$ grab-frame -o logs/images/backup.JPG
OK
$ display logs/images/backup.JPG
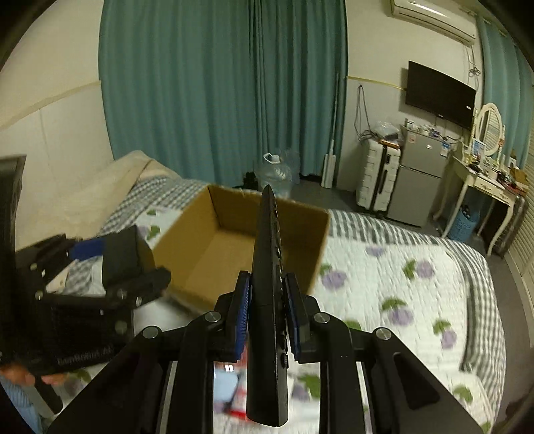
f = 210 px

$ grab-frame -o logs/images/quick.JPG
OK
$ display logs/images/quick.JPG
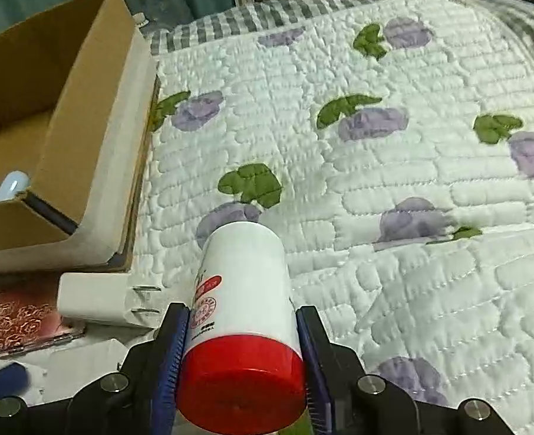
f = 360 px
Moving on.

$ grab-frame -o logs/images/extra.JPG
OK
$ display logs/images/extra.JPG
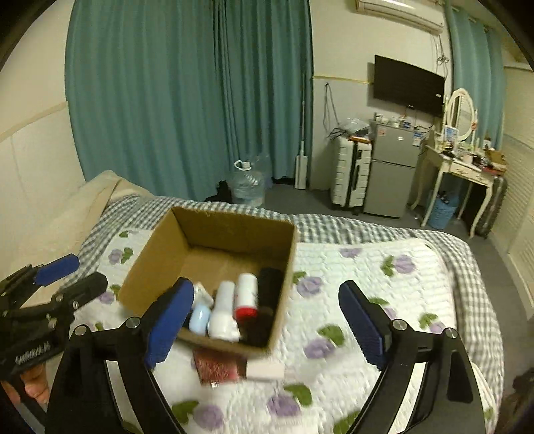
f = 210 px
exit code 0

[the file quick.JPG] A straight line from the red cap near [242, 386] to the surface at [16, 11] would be 172 centimeters long.
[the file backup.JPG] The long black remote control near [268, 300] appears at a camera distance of 9 centimeters.
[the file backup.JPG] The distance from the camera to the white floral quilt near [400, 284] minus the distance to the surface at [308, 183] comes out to -187 centimeters.
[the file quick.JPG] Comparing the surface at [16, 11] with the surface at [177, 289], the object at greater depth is the surface at [16, 11].
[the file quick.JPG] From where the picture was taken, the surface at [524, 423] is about 9 centimeters away.
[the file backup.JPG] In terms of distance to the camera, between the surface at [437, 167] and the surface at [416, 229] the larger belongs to the surface at [416, 229].
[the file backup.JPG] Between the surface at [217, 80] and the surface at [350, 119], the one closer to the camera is the surface at [217, 80].
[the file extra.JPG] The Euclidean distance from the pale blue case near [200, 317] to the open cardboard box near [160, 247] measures 13 centimeters.
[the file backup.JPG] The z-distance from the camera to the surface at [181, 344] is 6 centimeters.
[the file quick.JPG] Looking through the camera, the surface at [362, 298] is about 17 centimeters away.
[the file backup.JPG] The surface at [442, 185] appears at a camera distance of 140 centimeters.
